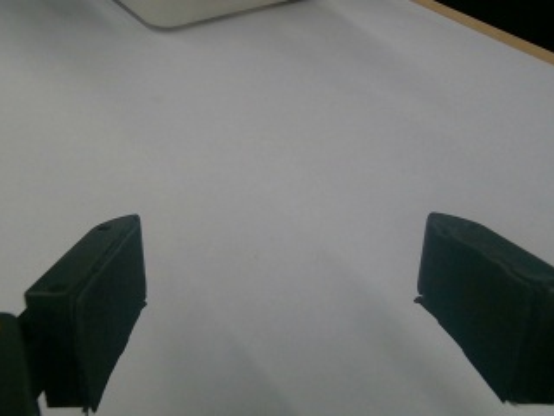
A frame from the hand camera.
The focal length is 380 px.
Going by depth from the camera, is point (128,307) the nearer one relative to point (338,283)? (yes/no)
Yes

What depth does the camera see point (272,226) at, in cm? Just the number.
18.8

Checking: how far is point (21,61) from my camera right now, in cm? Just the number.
24.8

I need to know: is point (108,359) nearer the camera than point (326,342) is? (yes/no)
Yes

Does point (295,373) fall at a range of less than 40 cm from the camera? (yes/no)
Yes

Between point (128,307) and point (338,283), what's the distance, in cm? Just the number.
11.1

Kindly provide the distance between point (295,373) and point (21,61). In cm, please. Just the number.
26.9

